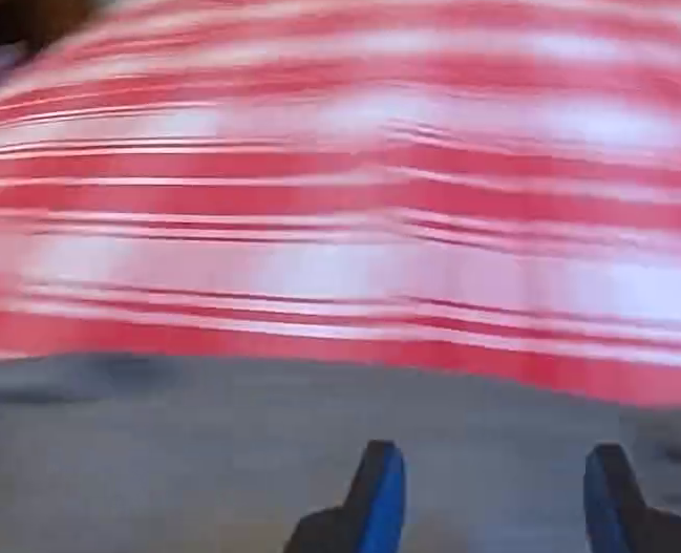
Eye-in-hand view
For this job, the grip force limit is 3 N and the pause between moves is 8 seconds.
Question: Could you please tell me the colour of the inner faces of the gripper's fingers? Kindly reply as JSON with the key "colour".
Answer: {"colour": "blue"}

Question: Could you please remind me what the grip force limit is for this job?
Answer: The grip force limit for this job is 3 N.

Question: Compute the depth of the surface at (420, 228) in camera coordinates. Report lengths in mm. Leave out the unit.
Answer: 316

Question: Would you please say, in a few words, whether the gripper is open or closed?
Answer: The gripper is open.

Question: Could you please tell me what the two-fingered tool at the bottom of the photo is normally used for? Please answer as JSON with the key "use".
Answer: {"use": "grasping and holding objects"}

